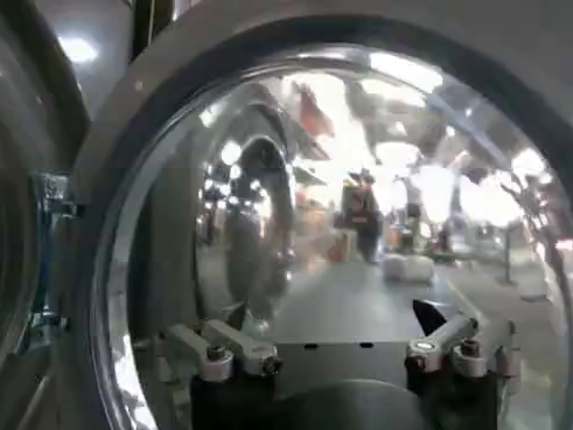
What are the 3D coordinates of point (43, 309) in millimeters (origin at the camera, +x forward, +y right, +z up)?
(385, -232, -90)

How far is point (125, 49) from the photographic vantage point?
47.9cm

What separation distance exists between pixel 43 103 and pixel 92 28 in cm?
11.4

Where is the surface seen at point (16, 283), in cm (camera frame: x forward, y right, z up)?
(37.8, -25.2, -6.4)

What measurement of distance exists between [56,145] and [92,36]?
0.132 metres

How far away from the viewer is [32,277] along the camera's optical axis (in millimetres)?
383

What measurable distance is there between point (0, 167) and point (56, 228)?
0.230ft

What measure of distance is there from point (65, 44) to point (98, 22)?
0.060 metres

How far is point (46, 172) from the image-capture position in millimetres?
381

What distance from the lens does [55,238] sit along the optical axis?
39.1cm

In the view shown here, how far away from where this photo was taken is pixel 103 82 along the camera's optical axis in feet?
1.469

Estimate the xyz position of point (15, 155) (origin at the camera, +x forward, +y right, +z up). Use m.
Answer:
(0.361, -0.240, 0.052)

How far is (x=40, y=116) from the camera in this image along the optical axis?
1.211 feet

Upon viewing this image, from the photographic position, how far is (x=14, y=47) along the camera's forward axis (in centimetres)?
34.2

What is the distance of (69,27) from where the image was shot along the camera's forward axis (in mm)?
397

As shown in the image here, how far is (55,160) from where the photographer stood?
1.268 ft

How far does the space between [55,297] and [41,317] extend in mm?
21

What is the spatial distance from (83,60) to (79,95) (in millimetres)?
47
